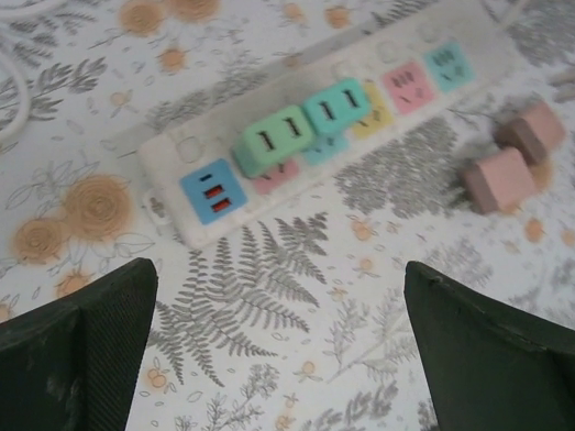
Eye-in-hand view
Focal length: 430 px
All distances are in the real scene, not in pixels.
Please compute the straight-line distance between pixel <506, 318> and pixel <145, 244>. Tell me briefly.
The estimated distance from pixel <145, 244> to pixel <506, 318> is 9.8 in.
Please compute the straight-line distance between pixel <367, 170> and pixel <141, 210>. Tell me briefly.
The estimated distance from pixel <141, 210> to pixel <367, 170> is 6.9 in.
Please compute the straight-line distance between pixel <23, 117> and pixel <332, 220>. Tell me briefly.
The estimated distance from pixel <332, 220> to pixel <23, 117> is 8.9 in.
